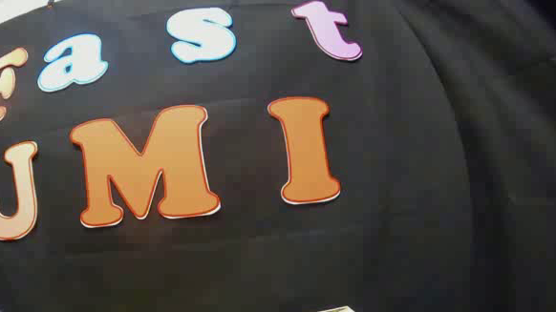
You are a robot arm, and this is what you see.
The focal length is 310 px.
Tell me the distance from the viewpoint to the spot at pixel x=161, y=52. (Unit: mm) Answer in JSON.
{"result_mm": 796}
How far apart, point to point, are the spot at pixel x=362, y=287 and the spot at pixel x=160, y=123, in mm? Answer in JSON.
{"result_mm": 722}
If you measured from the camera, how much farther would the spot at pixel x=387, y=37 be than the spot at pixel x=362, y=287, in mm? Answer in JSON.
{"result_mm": 198}
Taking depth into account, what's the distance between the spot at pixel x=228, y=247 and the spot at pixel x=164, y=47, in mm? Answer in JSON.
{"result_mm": 646}
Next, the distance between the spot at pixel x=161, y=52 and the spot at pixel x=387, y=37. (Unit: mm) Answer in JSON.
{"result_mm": 731}
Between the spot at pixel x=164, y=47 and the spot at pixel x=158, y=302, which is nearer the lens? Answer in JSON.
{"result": "spot at pixel x=158, y=302"}
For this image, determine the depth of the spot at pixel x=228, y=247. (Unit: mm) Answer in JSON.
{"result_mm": 713}
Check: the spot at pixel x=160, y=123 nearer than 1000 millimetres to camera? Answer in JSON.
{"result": true}
